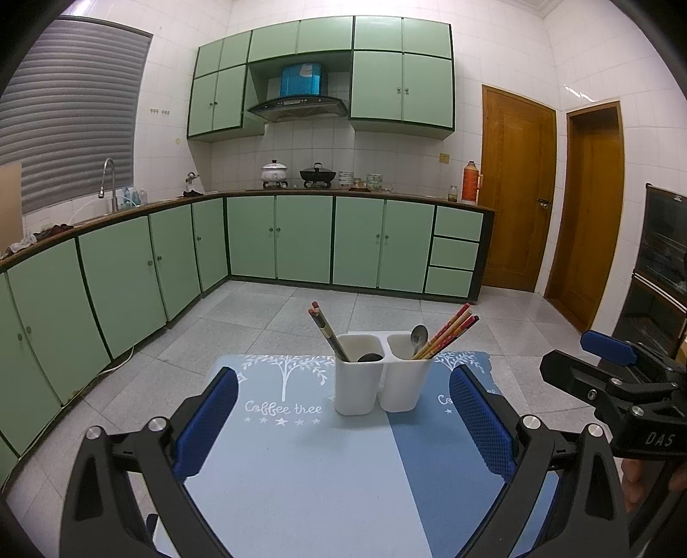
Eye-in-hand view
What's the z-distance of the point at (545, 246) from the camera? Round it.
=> 2.2 m
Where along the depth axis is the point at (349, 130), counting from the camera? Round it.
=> 2.1 m
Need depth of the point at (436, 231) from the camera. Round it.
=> 1.8 m
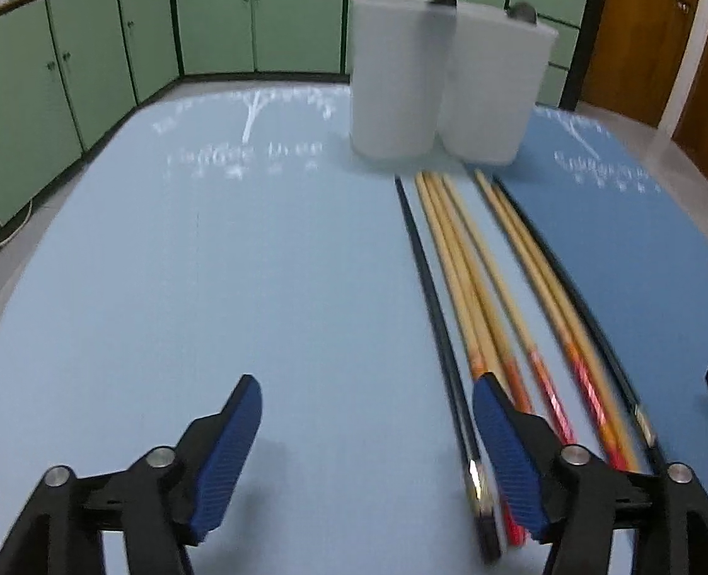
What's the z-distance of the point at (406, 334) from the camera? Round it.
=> 0.2 m
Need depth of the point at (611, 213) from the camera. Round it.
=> 0.3 m
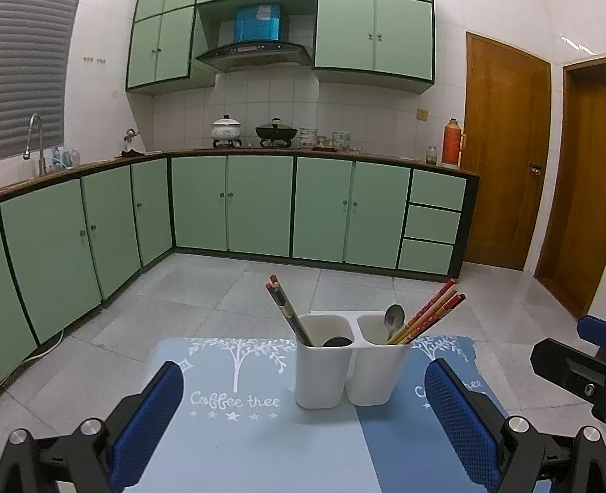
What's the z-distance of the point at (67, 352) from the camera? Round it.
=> 1.0 m
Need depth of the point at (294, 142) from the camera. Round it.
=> 2.1 m
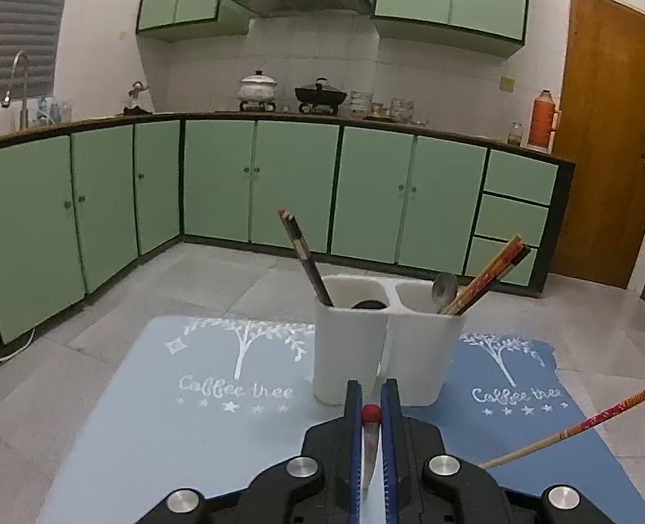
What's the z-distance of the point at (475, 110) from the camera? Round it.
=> 2.1 m
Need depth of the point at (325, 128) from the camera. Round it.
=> 1.9 m
